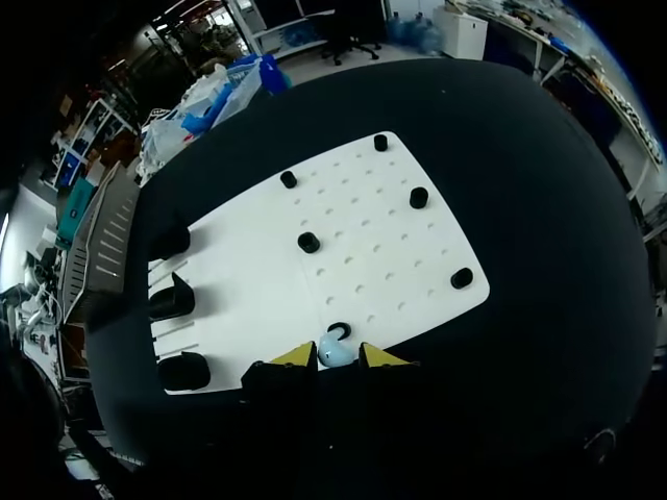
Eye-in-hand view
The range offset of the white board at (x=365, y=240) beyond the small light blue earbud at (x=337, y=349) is 47 mm.
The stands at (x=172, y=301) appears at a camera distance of 131 mm.
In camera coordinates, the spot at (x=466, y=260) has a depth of 126 mm.
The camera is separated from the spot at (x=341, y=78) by 228 mm.
